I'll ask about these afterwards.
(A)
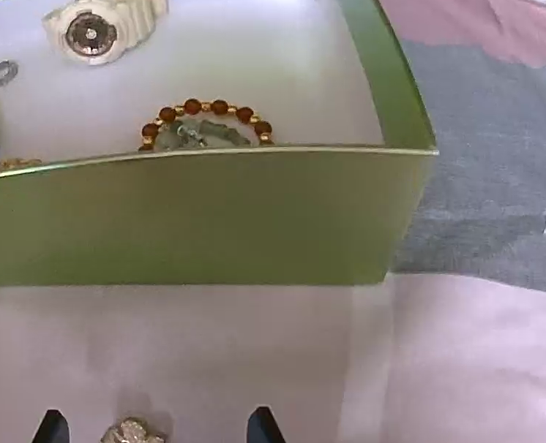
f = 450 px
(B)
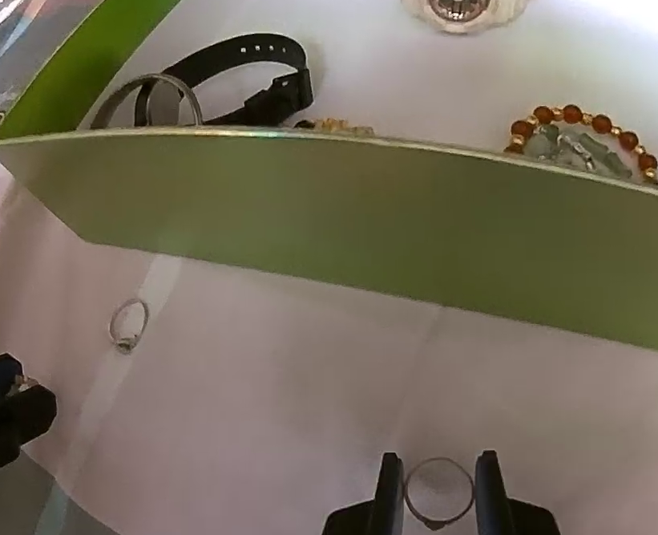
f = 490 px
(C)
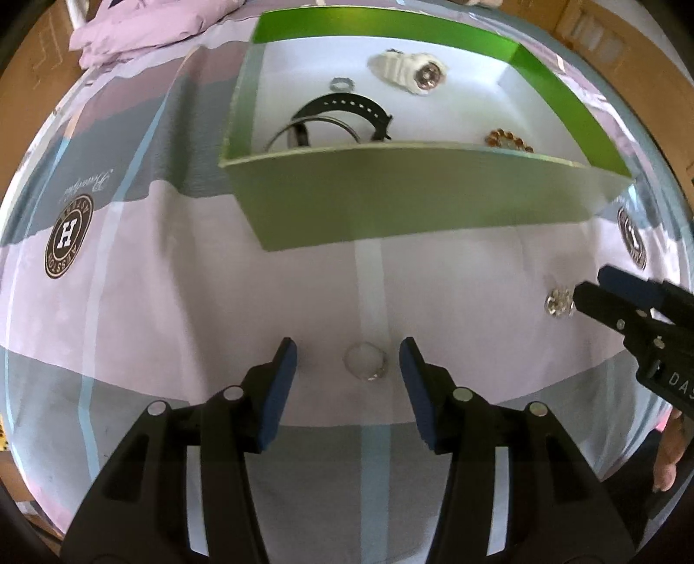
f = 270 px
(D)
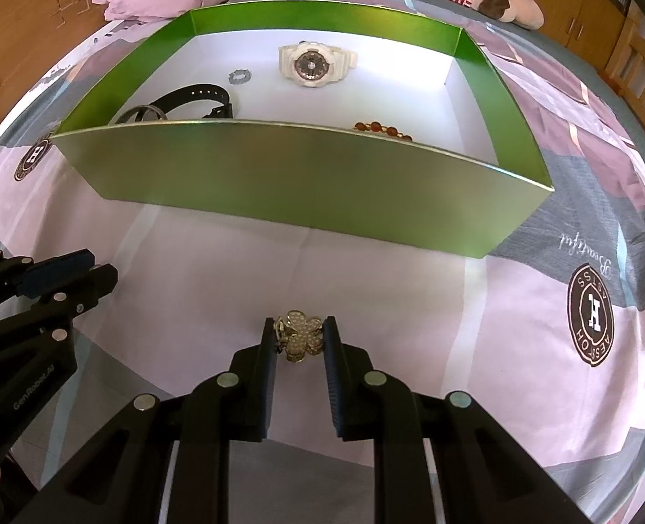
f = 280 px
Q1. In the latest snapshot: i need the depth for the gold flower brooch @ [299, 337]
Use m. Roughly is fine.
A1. Around 0.11 m.

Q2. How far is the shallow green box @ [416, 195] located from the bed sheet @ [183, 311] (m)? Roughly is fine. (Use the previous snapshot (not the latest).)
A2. Estimated: 0.12 m.

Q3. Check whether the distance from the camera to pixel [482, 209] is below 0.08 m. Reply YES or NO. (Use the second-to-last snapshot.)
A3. NO

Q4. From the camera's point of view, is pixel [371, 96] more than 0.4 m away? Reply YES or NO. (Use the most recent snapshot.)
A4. NO

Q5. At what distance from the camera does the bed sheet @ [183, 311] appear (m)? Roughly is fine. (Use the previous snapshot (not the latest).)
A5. Around 0.11 m.

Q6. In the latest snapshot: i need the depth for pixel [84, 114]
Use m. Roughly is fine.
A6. Pixel [84, 114] sits about 0.12 m away.

